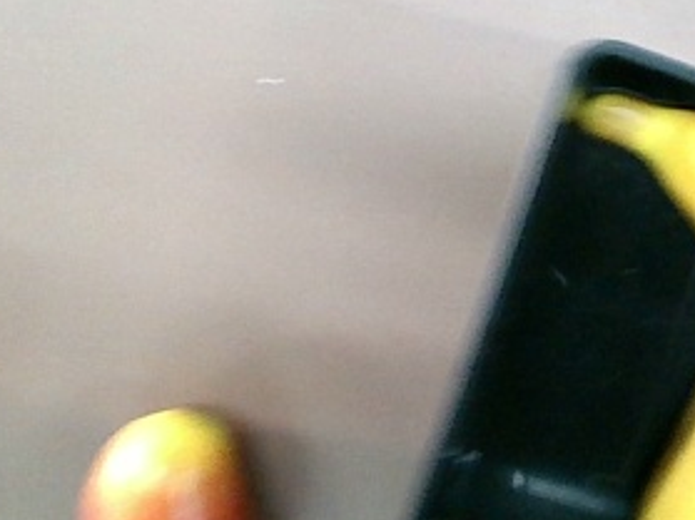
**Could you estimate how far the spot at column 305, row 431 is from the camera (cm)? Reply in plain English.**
Measured from the camera, the spot at column 305, row 431 is 43.7 centimeters away.

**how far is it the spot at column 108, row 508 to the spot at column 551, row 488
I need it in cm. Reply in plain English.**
The segment joining the spot at column 108, row 508 and the spot at column 551, row 488 has a length of 18.0 centimeters.

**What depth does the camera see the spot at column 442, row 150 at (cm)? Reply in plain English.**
The spot at column 442, row 150 has a depth from the camera of 38.4 centimeters.

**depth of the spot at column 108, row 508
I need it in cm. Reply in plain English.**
By my estimate, the spot at column 108, row 508 is 41.0 centimeters from the camera.

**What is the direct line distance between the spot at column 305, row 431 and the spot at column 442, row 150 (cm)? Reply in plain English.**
The distance from the spot at column 305, row 431 to the spot at column 442, row 150 is 14.0 centimeters.

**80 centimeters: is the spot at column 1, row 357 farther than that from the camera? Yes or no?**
No

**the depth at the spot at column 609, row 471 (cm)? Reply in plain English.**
The estimated depth of the spot at column 609, row 471 from the camera is 40.7 centimeters.

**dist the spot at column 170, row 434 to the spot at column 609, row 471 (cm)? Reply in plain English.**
The 3D distance between the spot at column 170, row 434 and the spot at column 609, row 471 comes to 18.2 centimeters.

